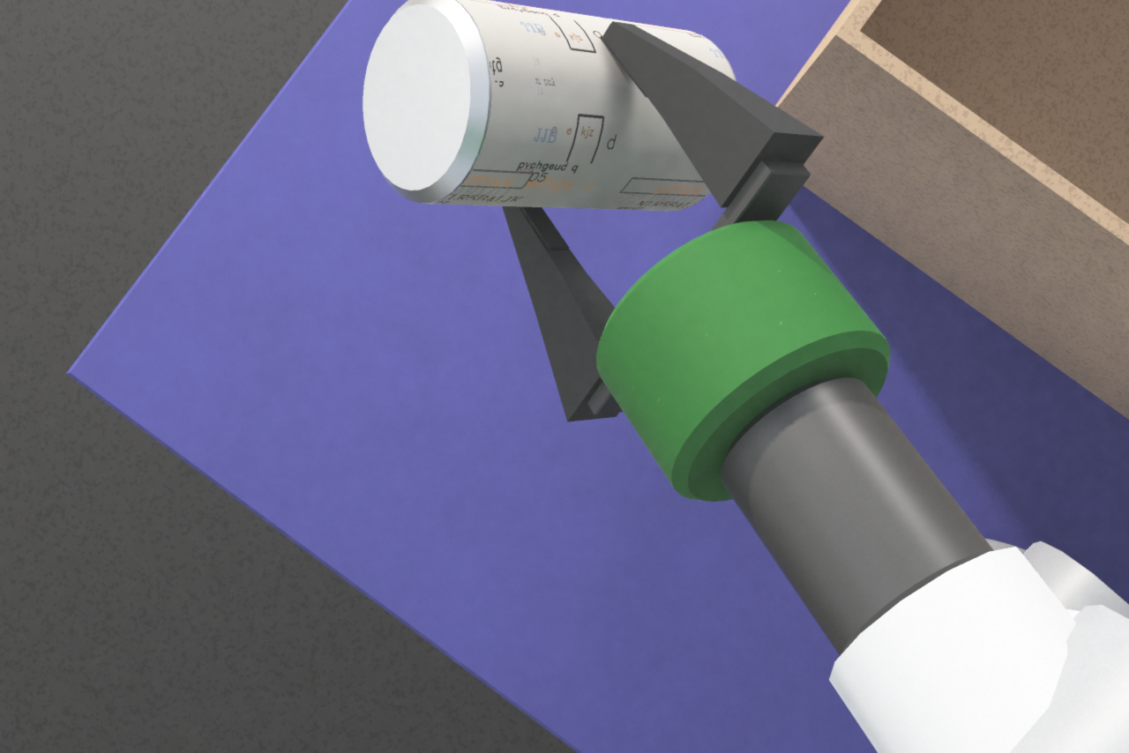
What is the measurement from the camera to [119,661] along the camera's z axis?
152.9 cm

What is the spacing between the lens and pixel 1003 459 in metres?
0.75

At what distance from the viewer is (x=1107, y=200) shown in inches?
29.69

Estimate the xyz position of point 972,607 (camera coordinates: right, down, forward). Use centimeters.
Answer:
(10.3, 5.8, 35.9)

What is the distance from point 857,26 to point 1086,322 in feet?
0.67

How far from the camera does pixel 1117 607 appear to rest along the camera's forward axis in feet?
1.99

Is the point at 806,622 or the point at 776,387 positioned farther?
the point at 806,622

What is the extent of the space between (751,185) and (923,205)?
25.9 centimetres

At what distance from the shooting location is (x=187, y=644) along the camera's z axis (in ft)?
5.02

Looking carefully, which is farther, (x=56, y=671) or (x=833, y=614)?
(x=56, y=671)

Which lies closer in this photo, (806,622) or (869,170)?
(869,170)

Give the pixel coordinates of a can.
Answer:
(521, 111)

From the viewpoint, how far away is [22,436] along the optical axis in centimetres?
153.3

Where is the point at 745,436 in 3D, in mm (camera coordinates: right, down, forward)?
(51, 17, 403)

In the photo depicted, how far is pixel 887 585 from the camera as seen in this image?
37.3 cm

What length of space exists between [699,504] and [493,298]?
153 millimetres

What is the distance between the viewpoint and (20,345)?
5.038 ft

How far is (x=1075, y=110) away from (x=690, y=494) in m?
0.44
